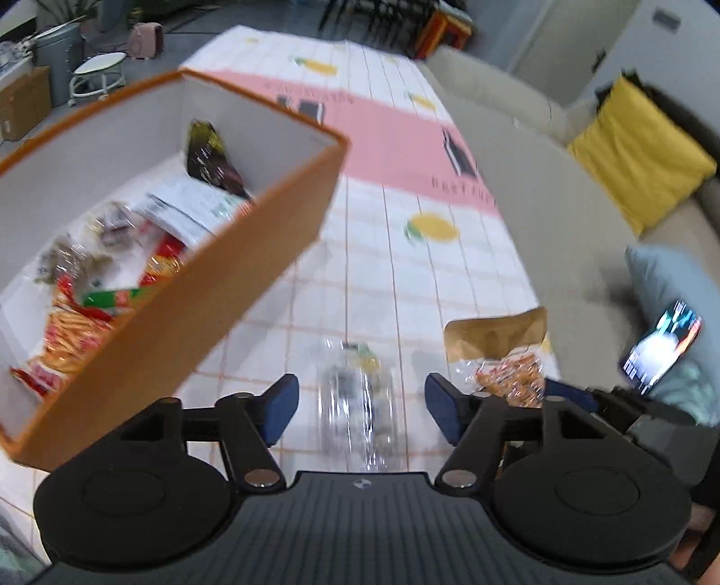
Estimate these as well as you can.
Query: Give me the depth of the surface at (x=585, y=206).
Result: around 649 millimetres
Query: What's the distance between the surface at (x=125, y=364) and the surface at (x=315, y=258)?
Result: around 210 millimetres
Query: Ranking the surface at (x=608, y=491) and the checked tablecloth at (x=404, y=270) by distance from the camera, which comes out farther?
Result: the checked tablecloth at (x=404, y=270)
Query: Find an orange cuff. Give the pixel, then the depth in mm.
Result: I don't see any orange cuff in this image.
